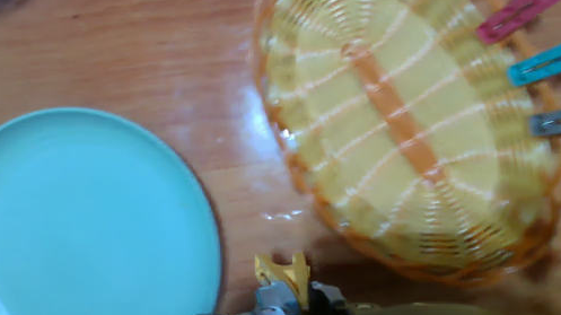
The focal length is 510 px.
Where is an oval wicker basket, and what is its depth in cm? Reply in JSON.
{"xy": [399, 112], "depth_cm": 32.2}
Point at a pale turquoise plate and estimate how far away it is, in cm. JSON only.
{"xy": [78, 261], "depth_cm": 36.5}
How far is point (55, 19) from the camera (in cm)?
36.9
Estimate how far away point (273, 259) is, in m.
0.346
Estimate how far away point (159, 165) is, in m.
0.346
